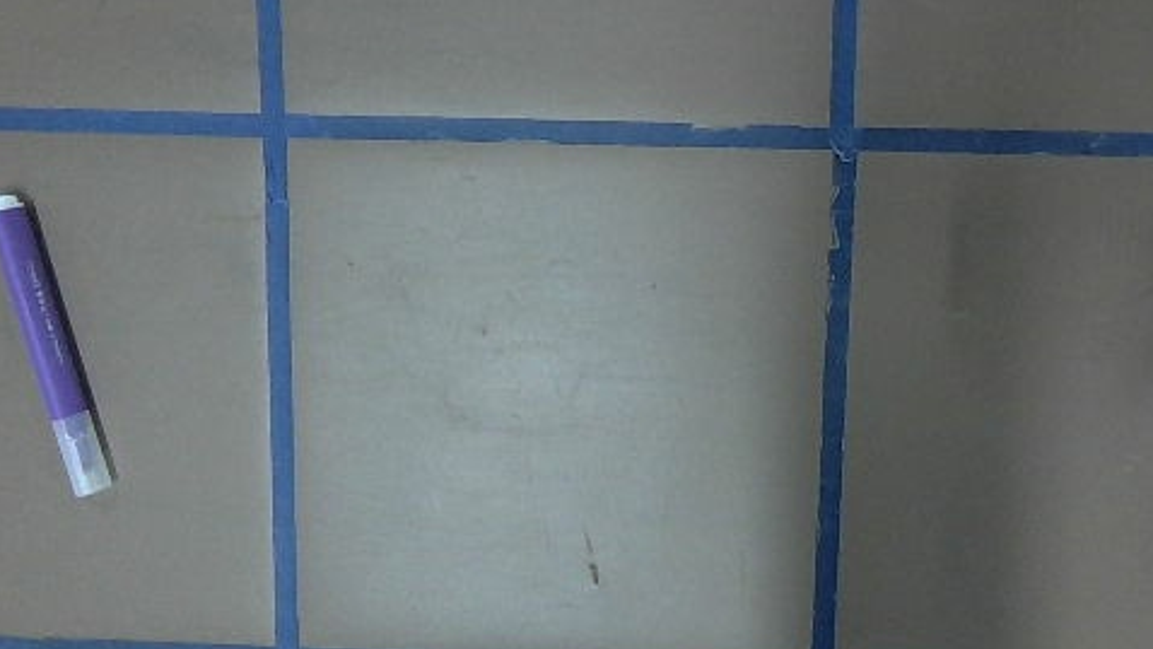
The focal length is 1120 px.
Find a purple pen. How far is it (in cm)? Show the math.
Pixel: (30, 276)
Edges: (2, 197), (96, 491)
Size in the image = sqrt((96 - 2)^2 + (491 - 197)^2) = 309 px
Actual size: about 13.3 cm
Depth = focal length * actual size / size in the image = 1120 * 13.3 / 309 = 48.2 cm
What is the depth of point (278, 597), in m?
0.505
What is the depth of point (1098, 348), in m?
0.477
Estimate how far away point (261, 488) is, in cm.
49.7
